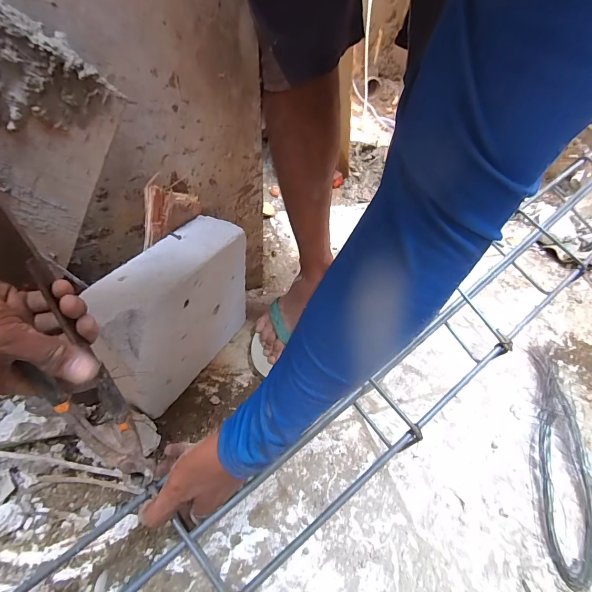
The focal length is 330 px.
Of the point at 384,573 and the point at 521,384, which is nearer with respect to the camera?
the point at 384,573

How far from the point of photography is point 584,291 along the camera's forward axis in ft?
2.475

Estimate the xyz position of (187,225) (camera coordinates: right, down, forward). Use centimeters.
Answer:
(-15.0, -9.6, 48.5)

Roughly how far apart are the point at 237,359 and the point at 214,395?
3.00 inches

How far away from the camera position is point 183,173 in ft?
1.618

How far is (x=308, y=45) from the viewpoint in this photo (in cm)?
39.0

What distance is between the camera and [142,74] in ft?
1.339

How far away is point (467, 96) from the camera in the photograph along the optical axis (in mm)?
143

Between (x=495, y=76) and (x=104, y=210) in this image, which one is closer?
(x=495, y=76)

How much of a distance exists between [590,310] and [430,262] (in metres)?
0.780

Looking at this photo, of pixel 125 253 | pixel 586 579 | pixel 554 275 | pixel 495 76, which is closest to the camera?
pixel 495 76

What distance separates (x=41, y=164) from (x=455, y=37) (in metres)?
0.425

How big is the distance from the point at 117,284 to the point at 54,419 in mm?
201

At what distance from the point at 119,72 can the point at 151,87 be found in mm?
33

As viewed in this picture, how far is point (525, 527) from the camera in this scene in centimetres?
39.3

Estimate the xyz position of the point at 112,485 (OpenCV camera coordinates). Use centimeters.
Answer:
(-23.3, 24.3, 42.1)

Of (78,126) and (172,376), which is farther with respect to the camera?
(172,376)

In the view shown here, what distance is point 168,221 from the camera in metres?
0.461

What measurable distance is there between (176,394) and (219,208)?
292mm

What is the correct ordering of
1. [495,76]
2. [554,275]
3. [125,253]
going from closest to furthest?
1. [495,76]
2. [125,253]
3. [554,275]

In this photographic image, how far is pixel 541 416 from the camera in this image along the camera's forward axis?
19.38 inches

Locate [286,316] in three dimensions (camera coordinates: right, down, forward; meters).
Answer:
(-0.015, 0.037, 0.574)

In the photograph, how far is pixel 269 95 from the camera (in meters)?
0.437
